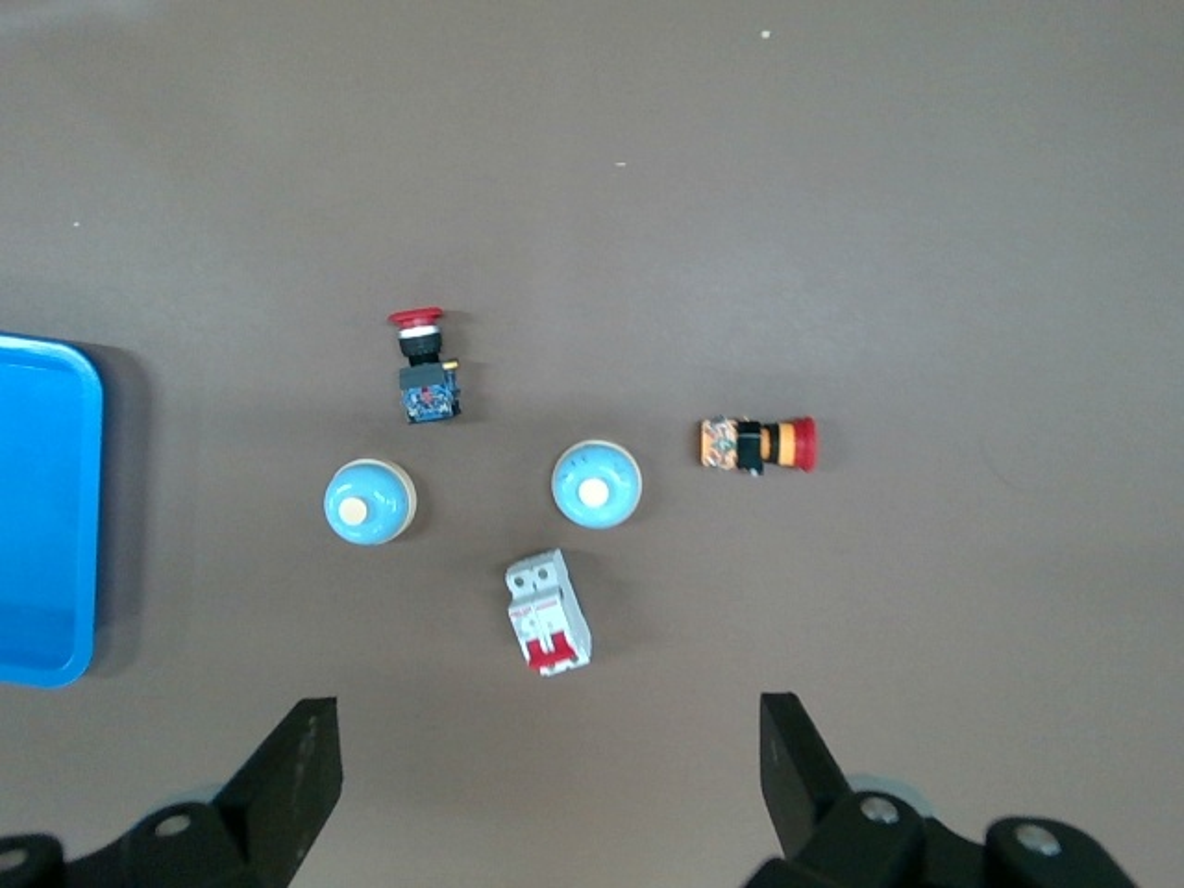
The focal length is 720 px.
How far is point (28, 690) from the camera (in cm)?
57.6
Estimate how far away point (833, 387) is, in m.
0.505
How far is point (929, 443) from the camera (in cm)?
50.4
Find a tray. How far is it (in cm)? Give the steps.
Pixel: (41, 509)
Opposite edges: (54, 341), (54, 687)
Size in the image = 687 − 341 = 346 px
Actual size ≈ 26.2 cm
Depth = focal length × actual size ÷ size in the image = 720 × 26.2 ÷ 346 = 54.5 cm
